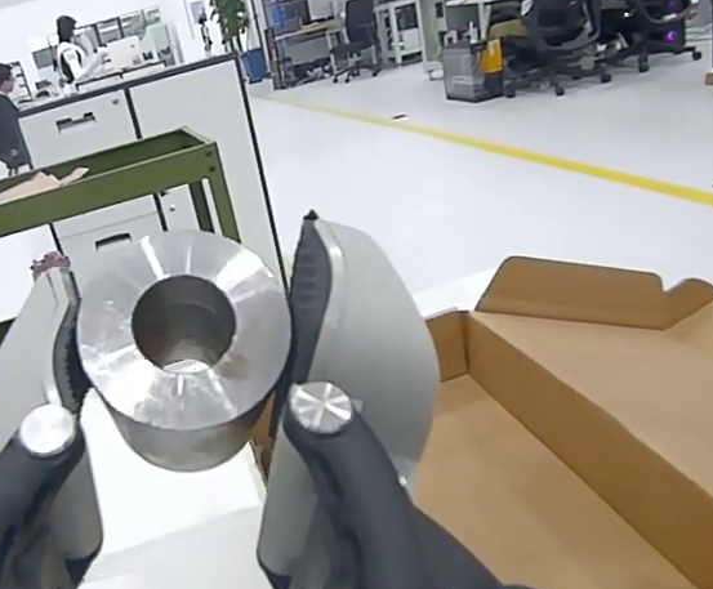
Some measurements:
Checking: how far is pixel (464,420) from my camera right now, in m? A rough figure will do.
0.54 m
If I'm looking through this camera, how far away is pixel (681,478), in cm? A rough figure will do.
37 cm
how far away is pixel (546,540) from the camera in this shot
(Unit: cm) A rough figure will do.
42 cm
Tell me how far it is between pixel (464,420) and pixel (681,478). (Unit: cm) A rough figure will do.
18 cm
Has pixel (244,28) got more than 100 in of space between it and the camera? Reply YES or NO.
YES
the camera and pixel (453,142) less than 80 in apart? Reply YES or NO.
NO
